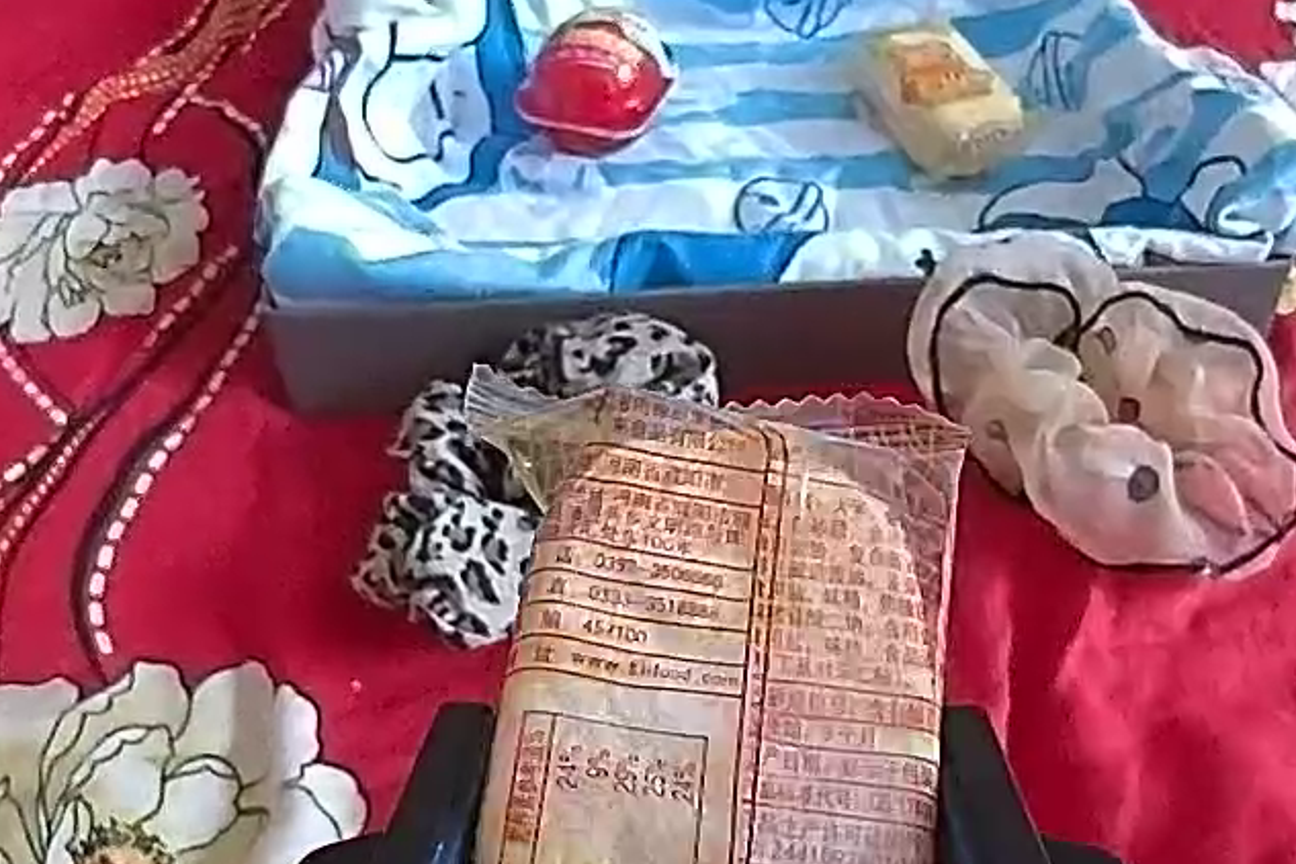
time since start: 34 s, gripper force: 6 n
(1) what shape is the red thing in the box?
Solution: it's rounded, kind of like a ball or an egg.
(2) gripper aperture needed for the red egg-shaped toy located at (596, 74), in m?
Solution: 0.044 m
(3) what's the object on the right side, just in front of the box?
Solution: it's a sheer cream scrunchie with dark dots and a dark edge.
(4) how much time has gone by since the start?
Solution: it's been 34 s since the start.
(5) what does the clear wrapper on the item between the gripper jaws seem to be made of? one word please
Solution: plastic
